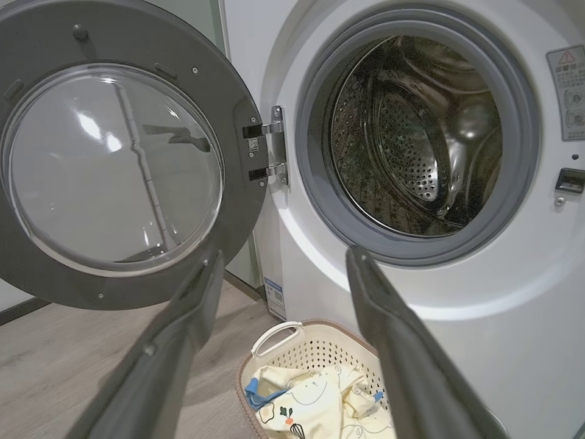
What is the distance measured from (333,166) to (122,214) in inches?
14.06

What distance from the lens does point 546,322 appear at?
12.72 inches

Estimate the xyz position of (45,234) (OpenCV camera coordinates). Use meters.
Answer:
(-0.337, 0.020, 0.392)

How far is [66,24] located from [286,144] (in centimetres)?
32.9

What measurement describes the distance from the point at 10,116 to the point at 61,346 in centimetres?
70.8

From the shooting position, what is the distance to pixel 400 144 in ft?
2.17

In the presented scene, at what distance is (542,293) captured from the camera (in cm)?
31.5

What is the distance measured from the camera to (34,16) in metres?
0.31

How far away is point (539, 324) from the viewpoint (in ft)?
1.08

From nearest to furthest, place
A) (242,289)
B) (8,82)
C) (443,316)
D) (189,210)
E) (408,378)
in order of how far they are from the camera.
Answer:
(408,378), (8,82), (443,316), (189,210), (242,289)

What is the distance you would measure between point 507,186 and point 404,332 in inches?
12.49

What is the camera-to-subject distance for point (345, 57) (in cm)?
39.2

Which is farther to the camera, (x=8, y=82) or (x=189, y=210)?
(x=189, y=210)

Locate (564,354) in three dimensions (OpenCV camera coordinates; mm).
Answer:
(300, 149, 322)

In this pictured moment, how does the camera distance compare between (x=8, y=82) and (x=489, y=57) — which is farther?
(x=8, y=82)

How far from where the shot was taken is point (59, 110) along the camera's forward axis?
0.36 metres

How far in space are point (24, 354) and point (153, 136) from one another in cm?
78.4

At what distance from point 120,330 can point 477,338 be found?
85.5 centimetres

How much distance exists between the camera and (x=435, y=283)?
0.42 meters

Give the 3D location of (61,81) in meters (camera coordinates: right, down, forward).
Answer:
(-0.281, -0.168, 0.346)

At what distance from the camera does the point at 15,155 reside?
34.9 centimetres

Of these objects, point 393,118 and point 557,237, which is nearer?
point 557,237

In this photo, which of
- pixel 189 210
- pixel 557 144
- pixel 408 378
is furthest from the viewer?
pixel 189 210
